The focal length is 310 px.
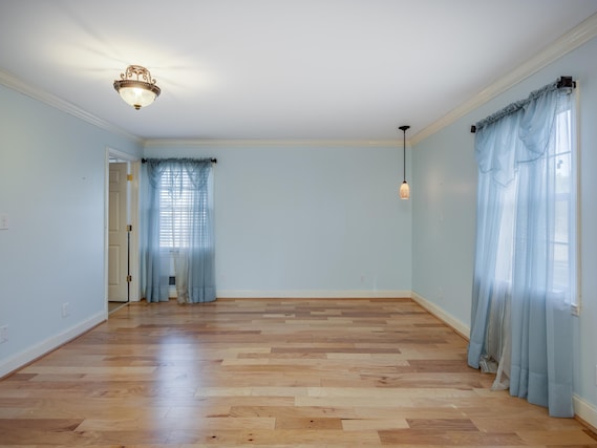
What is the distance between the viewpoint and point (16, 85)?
2.64m

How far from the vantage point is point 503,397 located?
7.66 ft

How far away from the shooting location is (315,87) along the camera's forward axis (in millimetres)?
2870

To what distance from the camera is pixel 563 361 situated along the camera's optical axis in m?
2.06

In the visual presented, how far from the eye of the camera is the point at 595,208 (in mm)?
1922

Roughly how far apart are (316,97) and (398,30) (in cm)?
118

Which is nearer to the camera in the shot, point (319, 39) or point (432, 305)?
point (319, 39)

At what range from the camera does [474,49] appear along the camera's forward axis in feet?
7.40

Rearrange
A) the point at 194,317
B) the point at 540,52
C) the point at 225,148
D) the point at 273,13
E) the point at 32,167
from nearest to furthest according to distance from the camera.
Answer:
the point at 273,13 → the point at 540,52 → the point at 32,167 → the point at 194,317 → the point at 225,148

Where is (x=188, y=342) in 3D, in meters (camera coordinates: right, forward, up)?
(-1.17, 3.29, -1.26)

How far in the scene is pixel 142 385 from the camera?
245 centimetres

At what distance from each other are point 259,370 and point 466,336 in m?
2.29

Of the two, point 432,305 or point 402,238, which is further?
point 402,238

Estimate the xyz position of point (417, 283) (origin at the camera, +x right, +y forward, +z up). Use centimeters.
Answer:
(182, 482, -92)

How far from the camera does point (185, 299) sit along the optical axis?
4.81 m

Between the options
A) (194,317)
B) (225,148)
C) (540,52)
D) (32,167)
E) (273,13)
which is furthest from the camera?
(225,148)

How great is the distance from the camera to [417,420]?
6.77 feet

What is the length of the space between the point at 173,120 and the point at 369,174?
2964 mm

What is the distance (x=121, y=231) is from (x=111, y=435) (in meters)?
3.49

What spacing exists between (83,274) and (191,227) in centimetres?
159

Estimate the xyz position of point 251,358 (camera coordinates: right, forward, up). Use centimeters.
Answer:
(-45, 292, -126)

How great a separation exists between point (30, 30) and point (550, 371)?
4.05 m

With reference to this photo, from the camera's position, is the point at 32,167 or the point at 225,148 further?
the point at 225,148
